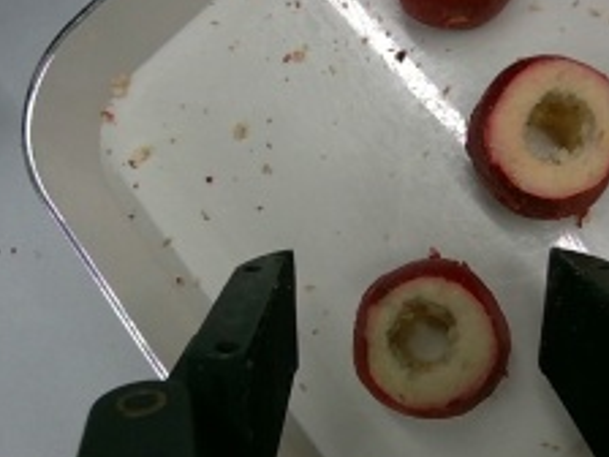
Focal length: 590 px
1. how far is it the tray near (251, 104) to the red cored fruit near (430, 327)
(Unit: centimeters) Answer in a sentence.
The segment joining the tray near (251, 104) and the red cored fruit near (430, 327) has a length of 7.0 centimeters.
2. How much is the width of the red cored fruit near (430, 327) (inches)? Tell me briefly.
The red cored fruit near (430, 327) is roughly 1.1 inches across.
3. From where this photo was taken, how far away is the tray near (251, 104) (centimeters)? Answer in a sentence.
The camera sees the tray near (251, 104) at a depth of 14.2 centimeters.
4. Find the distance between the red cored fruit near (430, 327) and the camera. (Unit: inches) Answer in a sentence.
In camera coordinates, the red cored fruit near (430, 327) has a depth of 4.5 inches.
